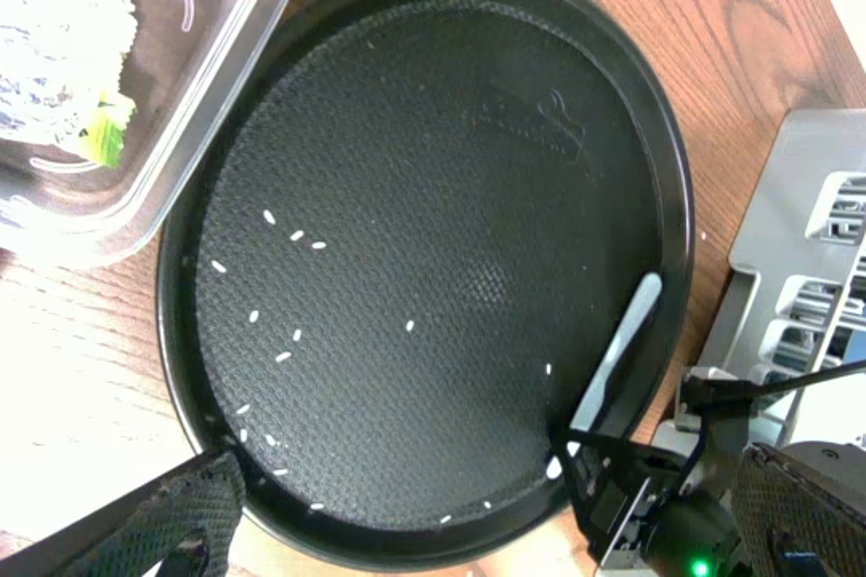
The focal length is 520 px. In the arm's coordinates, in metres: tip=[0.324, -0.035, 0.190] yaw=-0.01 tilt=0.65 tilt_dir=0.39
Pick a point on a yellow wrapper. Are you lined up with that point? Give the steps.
Yellow wrapper: pixel (109, 130)
Going straight down, the gripper lands at: (256, 287)
Gap right in the picture ≈ -0.050 m
Gap up in the picture ≈ 0.069 m
Picture right, in the arm's axes = (cos(yaw), sin(yaw)) = (cos(-0.01), sin(-0.01)) = (1.000, -0.010)
Picture up, in the arm's axes = (-sin(yaw), cos(yaw)) = (0.010, 1.000)
Move = gap right · picture right + gap up · picture up = -0.050 · (1.000, -0.010) + 0.069 · (0.010, 1.000) = (-0.049, 0.070) m
New position = tip + move = (0.324, -0.035) + (-0.049, 0.070) = (0.275, 0.035) m
Distance to move = √((-0.049)² + 0.070²) = 0.085 m
Lined up (within 0.02 m)? 0.085 ≥ 0.02, so no
